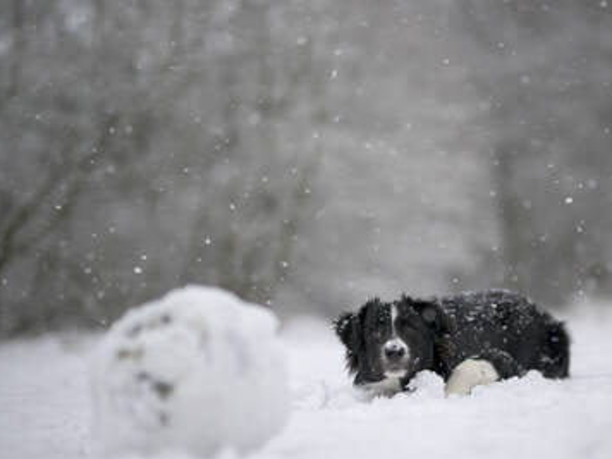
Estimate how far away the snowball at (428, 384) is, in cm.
412.9
